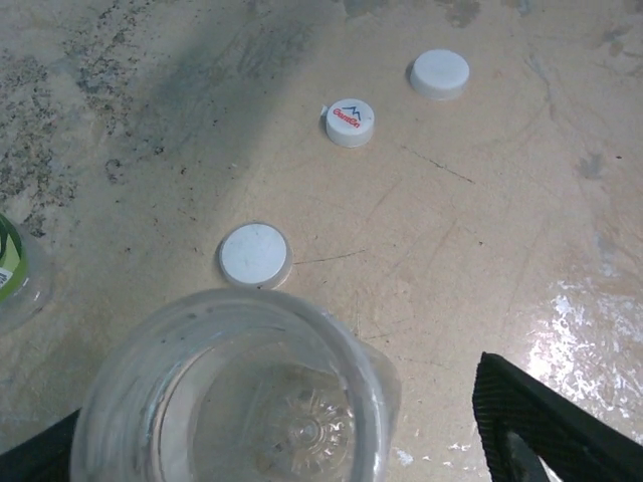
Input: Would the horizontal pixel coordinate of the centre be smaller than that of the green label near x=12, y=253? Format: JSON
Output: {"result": "no"}
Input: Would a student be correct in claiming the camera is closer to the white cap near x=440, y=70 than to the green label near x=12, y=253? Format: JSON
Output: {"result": "no"}
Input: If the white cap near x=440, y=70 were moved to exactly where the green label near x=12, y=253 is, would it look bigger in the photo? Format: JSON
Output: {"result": "yes"}
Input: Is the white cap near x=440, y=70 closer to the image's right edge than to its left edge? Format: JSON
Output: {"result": "yes"}
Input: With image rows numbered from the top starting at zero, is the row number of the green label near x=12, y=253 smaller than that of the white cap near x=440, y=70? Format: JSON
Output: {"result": "no"}
